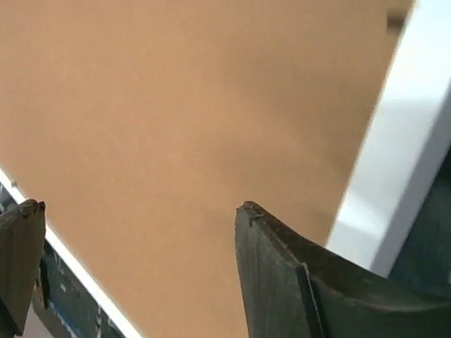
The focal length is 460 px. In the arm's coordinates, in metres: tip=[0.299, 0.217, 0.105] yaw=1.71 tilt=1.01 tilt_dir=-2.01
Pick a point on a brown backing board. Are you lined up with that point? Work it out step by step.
Brown backing board: at (183, 38)
Going straight down, the gripper lands at: (284, 155)
Gap right in the image ≈ -0.066 m
Gap up in the image ≈ 0.041 m
Image right, in the arm's axes = (cos(yaw), sin(yaw)) = (cos(1.71), sin(1.71)) = (-0.139, 0.990)
Image up, in the arm's axes = (-sin(yaw), cos(yaw)) = (-0.990, -0.139)
Move = gap right · image right + gap up · image up = -0.066 · (-0.139, 0.990) + 0.041 · (-0.990, -0.139) = (-0.031, -0.071) m
Goal = tip + move = (0.299, 0.217) + (-0.031, -0.071) = (0.268, 0.146) m
Length of the move = √((-0.031)² + (-0.071)²) = 0.077 m
Lined up (within 0.02 m)? 0.077 ≥ 0.02, so no
